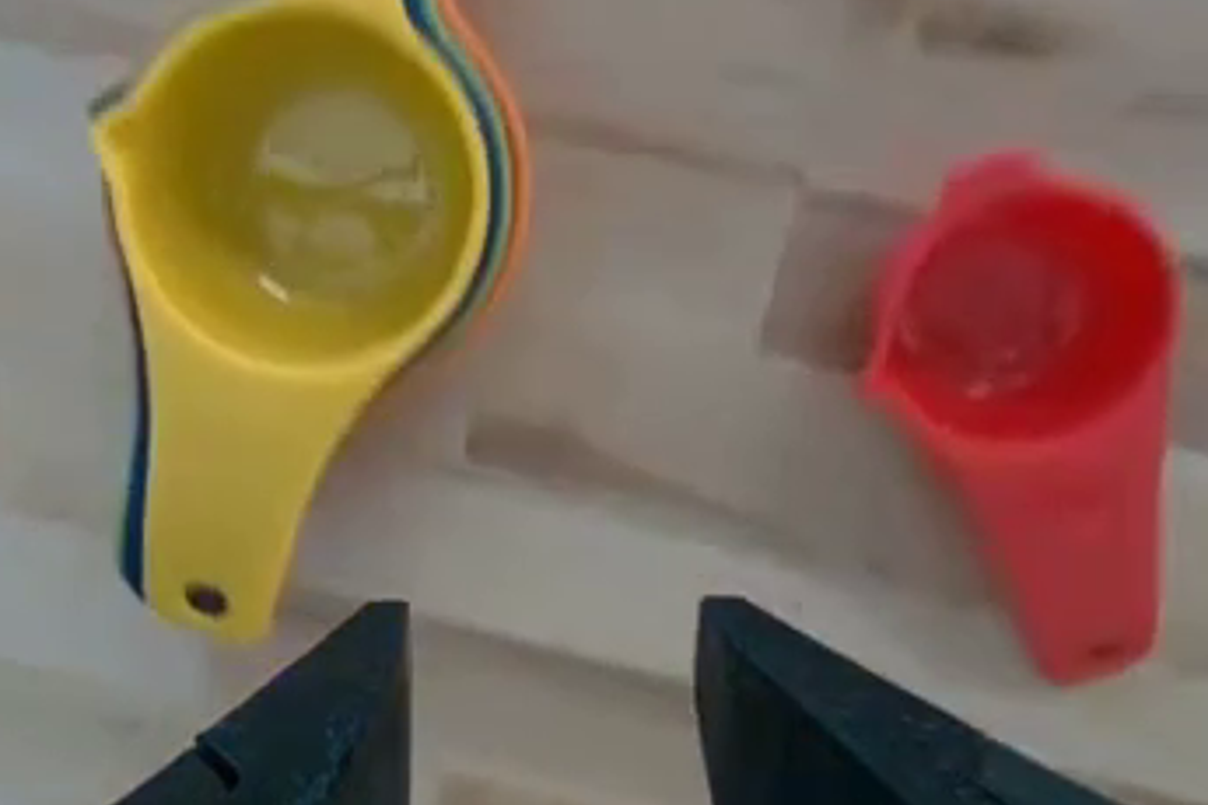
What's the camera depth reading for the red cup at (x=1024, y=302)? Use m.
0.259
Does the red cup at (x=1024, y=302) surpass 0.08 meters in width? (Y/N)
N
